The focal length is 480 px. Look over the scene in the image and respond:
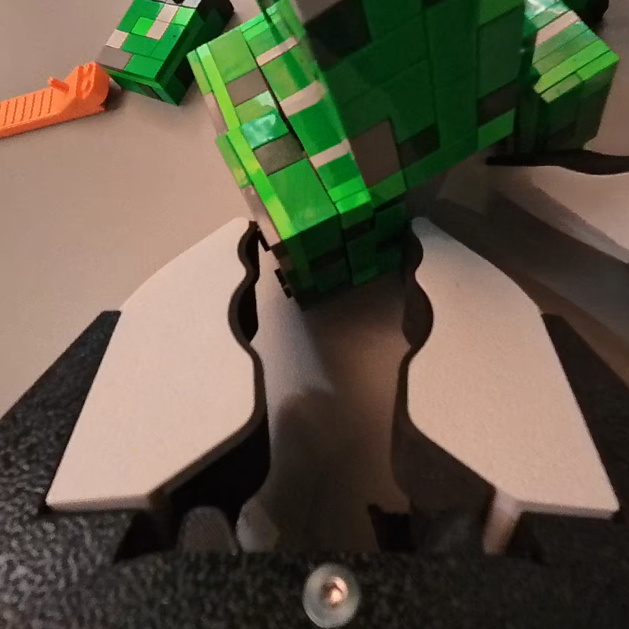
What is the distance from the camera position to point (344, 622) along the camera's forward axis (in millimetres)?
53

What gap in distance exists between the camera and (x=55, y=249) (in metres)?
0.185

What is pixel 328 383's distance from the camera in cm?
14.4

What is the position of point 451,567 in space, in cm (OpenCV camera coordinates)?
(1.5, 2.6, 5.5)

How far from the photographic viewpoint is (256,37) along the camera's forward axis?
4.58 inches

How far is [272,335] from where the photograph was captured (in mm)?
152

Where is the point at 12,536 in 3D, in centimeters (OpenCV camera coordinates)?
(-3.6, 2.6, 6.2)

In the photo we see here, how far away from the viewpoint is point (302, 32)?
5.6 centimetres

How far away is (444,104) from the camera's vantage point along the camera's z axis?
0.077 meters

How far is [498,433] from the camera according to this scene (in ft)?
0.237

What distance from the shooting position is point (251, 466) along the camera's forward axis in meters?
0.077
